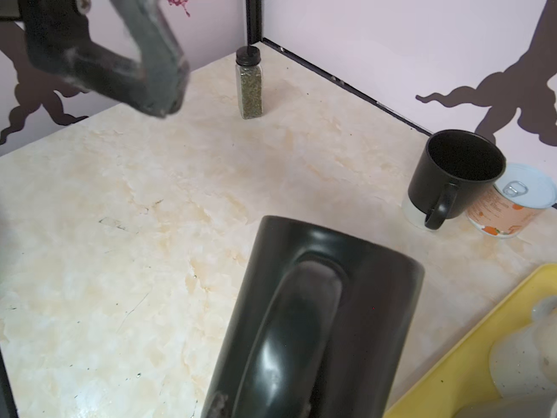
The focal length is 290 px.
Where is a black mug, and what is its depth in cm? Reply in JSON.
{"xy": [462, 162], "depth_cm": 37.9}
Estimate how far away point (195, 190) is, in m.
0.466
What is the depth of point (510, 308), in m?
0.343
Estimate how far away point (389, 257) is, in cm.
10.7
